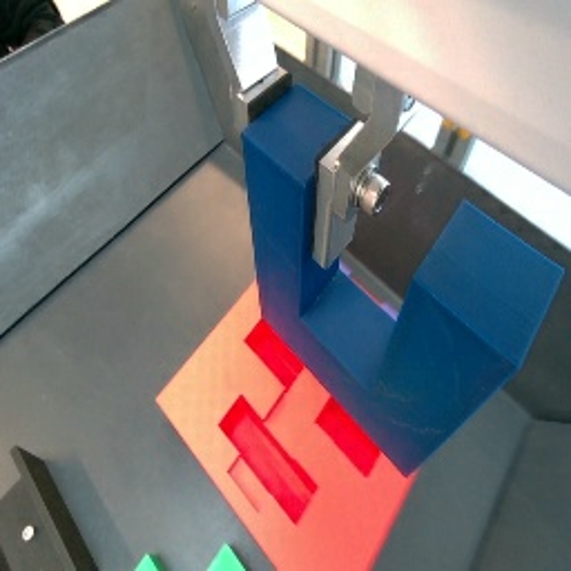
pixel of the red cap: Not found
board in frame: 1
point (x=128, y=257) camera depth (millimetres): 500
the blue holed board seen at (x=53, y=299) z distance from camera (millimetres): Blue holed board not found
